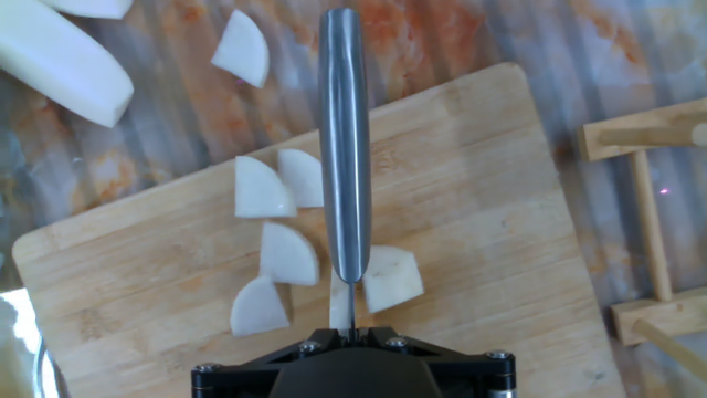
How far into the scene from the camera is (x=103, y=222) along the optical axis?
313 mm

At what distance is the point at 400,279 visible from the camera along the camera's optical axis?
0.277 metres

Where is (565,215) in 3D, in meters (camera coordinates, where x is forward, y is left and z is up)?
(0.294, -0.122, -0.005)

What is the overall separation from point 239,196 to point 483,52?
172 mm

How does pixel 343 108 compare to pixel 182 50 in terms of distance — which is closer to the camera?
pixel 343 108

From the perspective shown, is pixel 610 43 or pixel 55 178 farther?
pixel 55 178

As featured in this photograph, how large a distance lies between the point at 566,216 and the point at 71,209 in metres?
0.314

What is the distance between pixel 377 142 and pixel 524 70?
0.100m

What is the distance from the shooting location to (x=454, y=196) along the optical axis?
0.297 m

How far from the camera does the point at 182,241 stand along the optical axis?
1.019 feet

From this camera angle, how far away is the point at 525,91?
289 millimetres

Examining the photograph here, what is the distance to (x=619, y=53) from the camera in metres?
0.300

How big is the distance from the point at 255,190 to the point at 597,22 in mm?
227

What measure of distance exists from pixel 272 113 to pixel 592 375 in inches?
9.98

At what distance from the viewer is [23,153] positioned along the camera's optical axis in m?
0.331

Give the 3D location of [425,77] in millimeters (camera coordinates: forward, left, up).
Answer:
(309, -42, 79)

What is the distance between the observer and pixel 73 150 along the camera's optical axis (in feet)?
1.076

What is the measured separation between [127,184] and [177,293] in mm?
80

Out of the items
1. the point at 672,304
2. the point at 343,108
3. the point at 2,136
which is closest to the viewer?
the point at 343,108

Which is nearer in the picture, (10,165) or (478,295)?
(478,295)

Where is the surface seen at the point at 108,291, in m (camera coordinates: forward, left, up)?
(0.317, 0.157, -0.054)

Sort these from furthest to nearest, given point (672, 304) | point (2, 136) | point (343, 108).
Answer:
point (2, 136) > point (672, 304) > point (343, 108)

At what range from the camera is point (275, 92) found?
1.035ft
